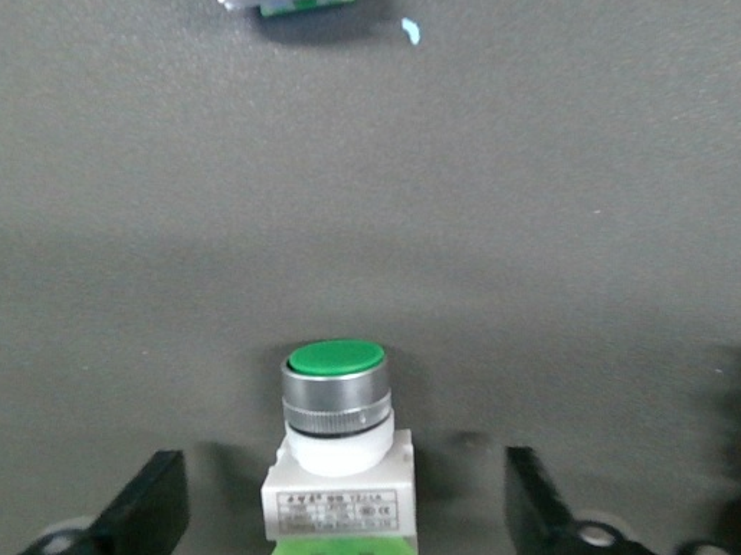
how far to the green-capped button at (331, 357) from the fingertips The gap is 4.7 cm.
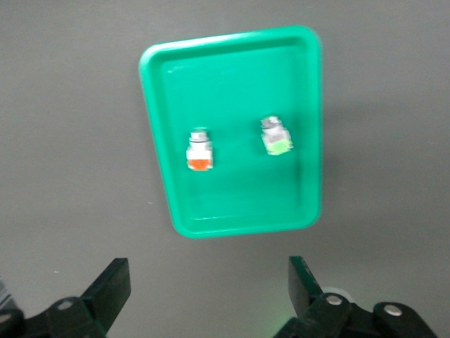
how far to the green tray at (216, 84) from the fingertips The gap is 33.7 cm.
